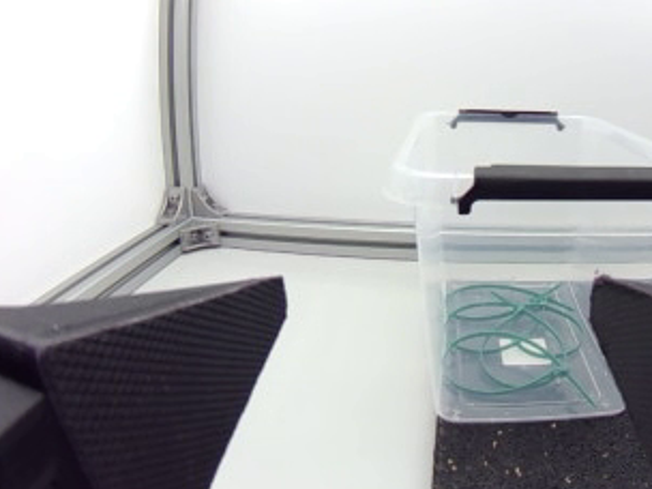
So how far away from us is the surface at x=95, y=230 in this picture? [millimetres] 526
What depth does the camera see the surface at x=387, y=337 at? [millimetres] 445
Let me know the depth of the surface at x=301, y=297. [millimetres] 529
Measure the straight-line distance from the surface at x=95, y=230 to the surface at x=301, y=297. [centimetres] 25.2
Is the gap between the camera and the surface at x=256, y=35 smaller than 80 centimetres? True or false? True.
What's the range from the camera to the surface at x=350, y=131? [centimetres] 61.7
